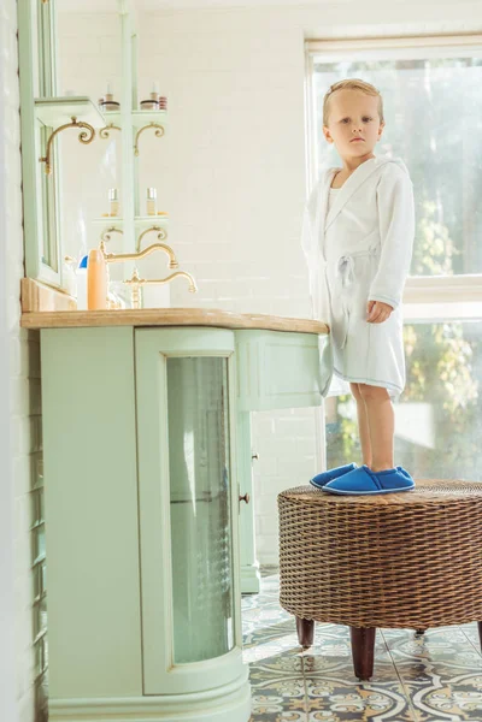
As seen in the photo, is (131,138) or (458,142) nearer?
(131,138)

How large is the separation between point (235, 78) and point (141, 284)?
1.25m

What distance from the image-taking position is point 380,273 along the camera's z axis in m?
2.27

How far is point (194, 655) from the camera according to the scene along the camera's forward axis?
1846 mm

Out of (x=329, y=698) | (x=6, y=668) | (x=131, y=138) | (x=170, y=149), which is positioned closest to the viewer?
(x=6, y=668)

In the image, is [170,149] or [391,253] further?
[170,149]

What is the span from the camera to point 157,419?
1819 mm

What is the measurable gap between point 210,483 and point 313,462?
5.98 feet

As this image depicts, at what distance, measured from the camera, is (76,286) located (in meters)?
2.39

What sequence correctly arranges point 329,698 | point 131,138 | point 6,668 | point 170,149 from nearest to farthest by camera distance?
point 6,668 → point 329,698 → point 131,138 → point 170,149

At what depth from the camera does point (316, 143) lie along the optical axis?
387 centimetres

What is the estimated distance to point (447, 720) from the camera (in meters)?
1.90

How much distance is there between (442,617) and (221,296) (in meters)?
1.78

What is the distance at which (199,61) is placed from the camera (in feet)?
12.2

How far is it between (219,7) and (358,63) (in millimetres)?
626

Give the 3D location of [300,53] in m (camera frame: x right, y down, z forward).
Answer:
(0.24, -1.24, 3.72)

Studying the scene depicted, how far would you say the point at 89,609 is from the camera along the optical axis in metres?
1.82

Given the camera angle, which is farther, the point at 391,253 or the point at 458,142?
the point at 458,142

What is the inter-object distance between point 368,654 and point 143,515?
2.38ft

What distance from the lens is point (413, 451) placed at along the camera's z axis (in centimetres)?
383

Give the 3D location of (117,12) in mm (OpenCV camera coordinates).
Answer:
(-415, -1173, 3100)

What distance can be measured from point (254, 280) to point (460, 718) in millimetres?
2089

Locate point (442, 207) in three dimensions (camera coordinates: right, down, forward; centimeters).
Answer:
(84, -64, 382)
